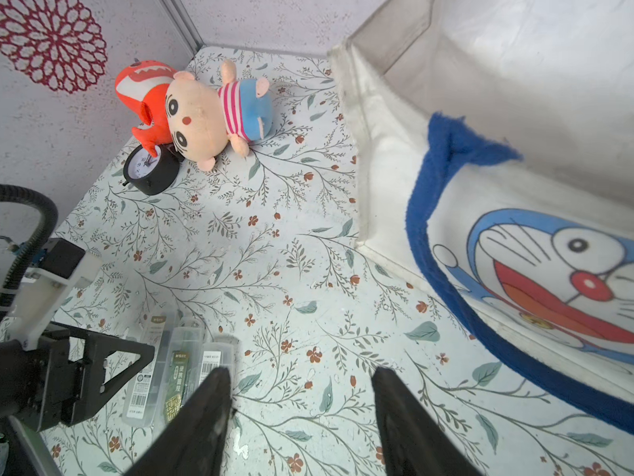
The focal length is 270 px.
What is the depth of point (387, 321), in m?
0.299
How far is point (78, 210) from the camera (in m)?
0.540
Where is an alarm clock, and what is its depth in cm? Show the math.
Pixel: (150, 172)
Endpoints: (138, 189), (166, 144)
Apparent size = sqrt((166 - 138)^2 + (189 - 144)^2) = 53 px
True size: about 8.9 cm
Depth = focal length * true size / apparent size = 270 * 8.9 / 53 = 45.3 cm
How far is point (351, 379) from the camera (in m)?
0.288
